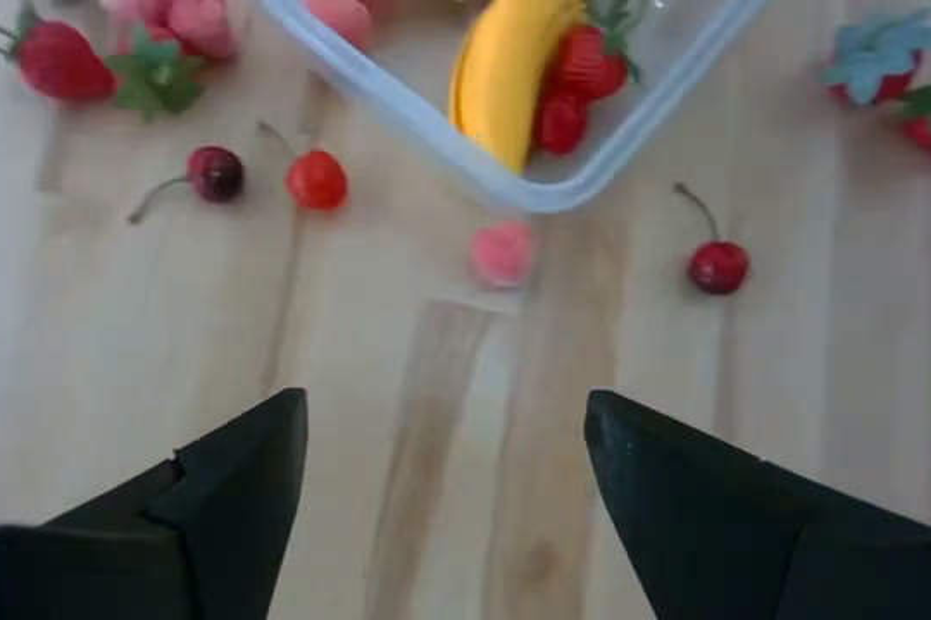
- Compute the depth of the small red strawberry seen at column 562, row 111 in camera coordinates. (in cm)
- About 22.7 cm.
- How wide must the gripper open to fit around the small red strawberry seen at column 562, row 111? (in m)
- About 0.021 m.
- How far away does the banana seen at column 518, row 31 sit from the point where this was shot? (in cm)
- About 22.1 cm.
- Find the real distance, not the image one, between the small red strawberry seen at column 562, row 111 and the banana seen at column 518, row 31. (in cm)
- About 3.6 cm.
